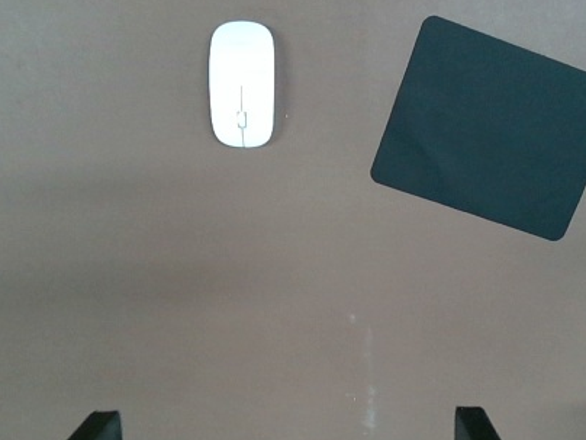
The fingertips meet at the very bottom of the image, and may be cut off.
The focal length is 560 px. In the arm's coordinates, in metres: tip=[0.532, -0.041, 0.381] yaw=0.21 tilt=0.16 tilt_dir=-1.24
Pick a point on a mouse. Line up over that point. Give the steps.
Mouse: pixel (242, 44)
Going straight down, the gripper lands at: (308, 172)
Error right in the picture ≈ -0.056 m
Error up in the picture ≈ 0.121 m
Picture right, in the arm's axes = (cos(yaw), sin(yaw)) = (cos(0.21), sin(0.21)) = (0.978, 0.208)
Picture up, in the arm's axes = (-sin(yaw), cos(yaw)) = (-0.208, 0.978)
Move = error right * picture right + error up * picture up = -0.056 * (0.978, 0.208) + 0.121 * (-0.208, 0.978) = (-0.080, 0.107) m
New position = tip + move = (0.532, -0.041) + (-0.080, 0.107) = (0.452, 0.066) m
Distance to move = sqrt((-0.080)^2 + 0.107^2) = 0.134 m
Lined up before moving (within 0.02 m)? 0.134 >= 0.02, so no
